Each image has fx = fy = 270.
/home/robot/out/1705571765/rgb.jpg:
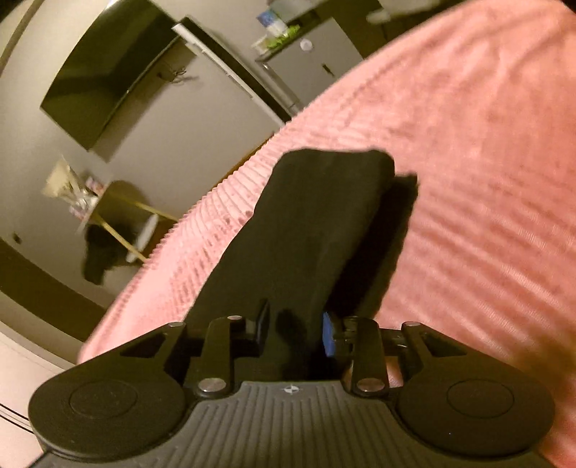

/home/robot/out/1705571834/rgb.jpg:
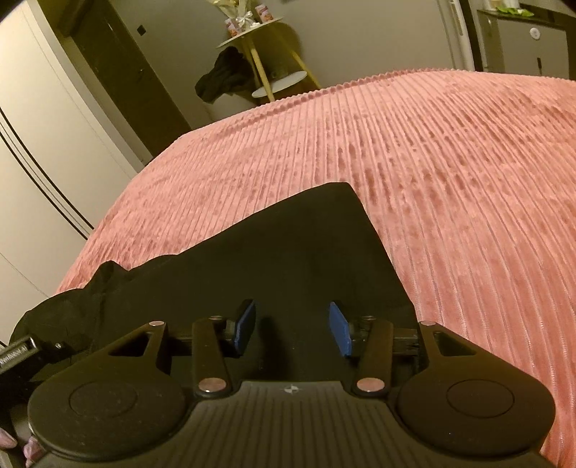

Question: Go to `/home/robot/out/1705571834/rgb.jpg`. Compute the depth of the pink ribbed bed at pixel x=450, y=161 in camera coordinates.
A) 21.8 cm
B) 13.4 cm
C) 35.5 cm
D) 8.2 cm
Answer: A)

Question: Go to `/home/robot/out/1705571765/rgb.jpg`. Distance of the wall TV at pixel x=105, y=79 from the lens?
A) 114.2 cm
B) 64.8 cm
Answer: A)

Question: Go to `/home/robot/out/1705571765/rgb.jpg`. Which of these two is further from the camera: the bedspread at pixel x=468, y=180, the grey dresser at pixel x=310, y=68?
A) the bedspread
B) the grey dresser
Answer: B)

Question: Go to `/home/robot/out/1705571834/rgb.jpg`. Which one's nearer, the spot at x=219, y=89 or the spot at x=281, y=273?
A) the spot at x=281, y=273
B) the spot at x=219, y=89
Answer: A)

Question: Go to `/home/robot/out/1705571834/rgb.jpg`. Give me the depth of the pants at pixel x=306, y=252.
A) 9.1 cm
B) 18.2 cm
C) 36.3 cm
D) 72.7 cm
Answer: B)

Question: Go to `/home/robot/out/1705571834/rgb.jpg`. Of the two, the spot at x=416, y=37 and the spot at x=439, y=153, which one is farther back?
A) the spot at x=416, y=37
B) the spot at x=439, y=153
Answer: A)

